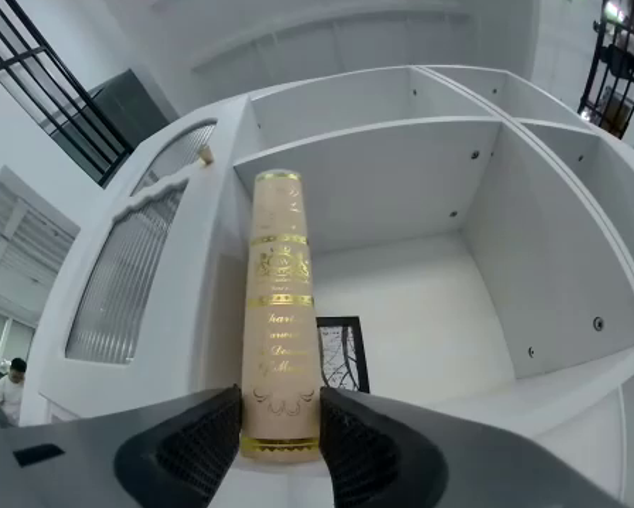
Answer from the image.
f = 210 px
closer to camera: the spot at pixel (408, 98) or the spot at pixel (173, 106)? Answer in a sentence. The spot at pixel (408, 98) is closer to the camera.
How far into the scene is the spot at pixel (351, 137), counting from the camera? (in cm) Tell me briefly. 26.4 centimetres, roughly.
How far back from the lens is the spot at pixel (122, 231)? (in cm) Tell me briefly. Approximately 25.3 centimetres.
